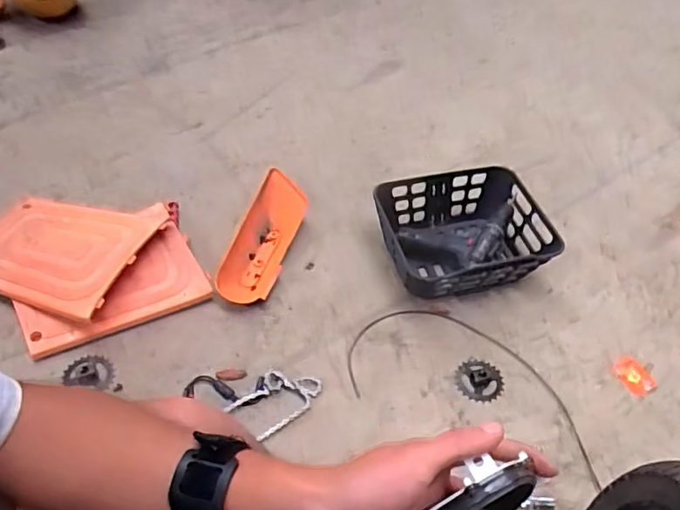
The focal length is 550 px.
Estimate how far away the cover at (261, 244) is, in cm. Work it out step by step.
Edges: (292, 181), (232, 304)
Actual size ≈ 28.3 cm
Apparent size = √((292 - 232)² + (304 - 181)²) = 137 px
Depth = focal length × actual size / apparent size = 550 × 28.3 / 137 = 113.6 cm
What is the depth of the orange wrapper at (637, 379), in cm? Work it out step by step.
Edges: (618, 358), (649, 394)
Actual size ≈ 8.8 cm
Apparent size = √((649 - 618)² + (394 - 358)²) = 48 px
Depth = focal length × actual size / apparent size = 550 × 8.8 / 48 = 100.8 cm
